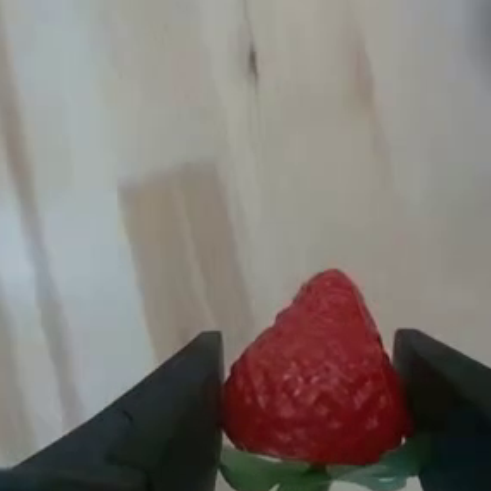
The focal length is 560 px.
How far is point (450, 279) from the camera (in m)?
0.159
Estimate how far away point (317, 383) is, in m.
0.087
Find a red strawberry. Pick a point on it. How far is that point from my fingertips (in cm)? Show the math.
Where the fingertips would meet: at (310, 350), depth ≈ 10.9 cm
Red strawberry: at (314, 391), depth ≈ 8.6 cm
Forward = object depth - fingertip depth = 8.6 - 10.9 = -2.3 cm
Right of the fingertips ≈ -0.2 cm
Down from the fingertips ≈ 0.3 cm
Total distance = √(forward² + right² + down²) = √((-2.3)² + (-0.2)² + 0.3²) = 2.3 cm
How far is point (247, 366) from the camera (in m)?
0.092
